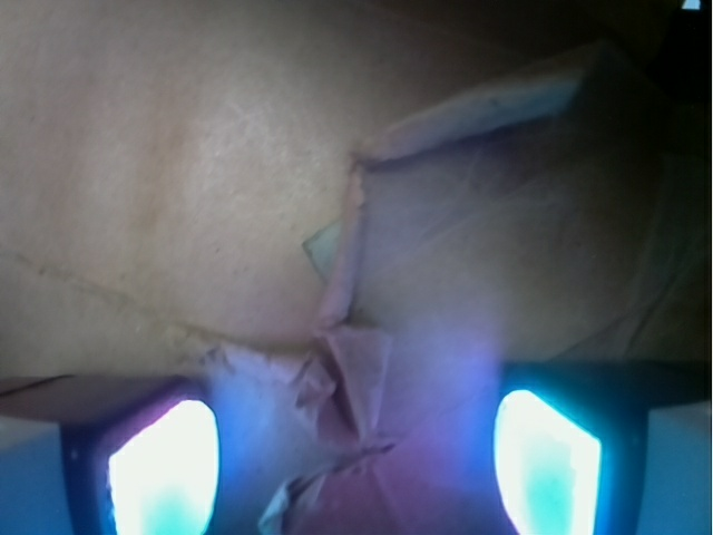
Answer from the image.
Question: From where this photo was taken, how far away is point (670,356)? Tell me briefly.
Answer: 5.2cm.

Question: What's the distance from my viewpoint to point (426,451)? Tell me briefly.
Answer: The depth is 5.4cm.

Question: Give me the range from the camera to point (467,187). Tell me briefly.
Answer: About 5.2cm from the camera.

Question: How far does point (224,78) sit from point (467,187)? Tell me briefly.
Answer: That's roughly 3.8cm.

